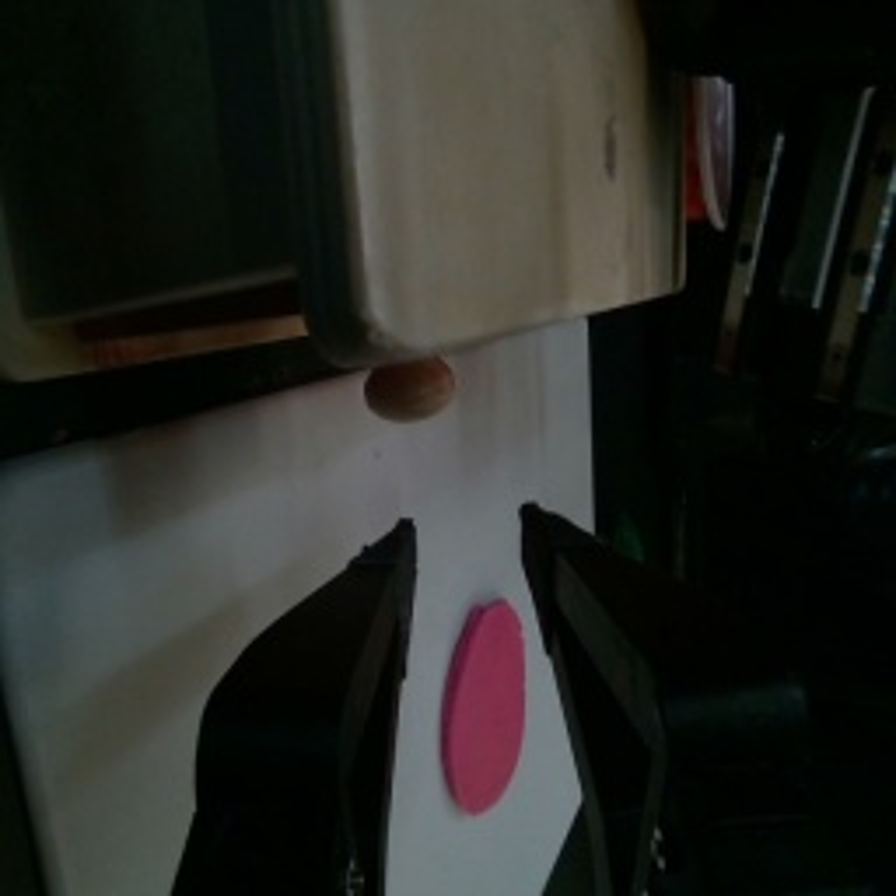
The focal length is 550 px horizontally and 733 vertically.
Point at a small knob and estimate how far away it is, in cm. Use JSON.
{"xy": [407, 386], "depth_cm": 14.1}
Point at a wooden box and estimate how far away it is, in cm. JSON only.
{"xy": [474, 159], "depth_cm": 6.5}
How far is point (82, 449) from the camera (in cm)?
12.8
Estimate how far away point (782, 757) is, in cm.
7.1
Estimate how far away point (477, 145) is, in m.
0.065
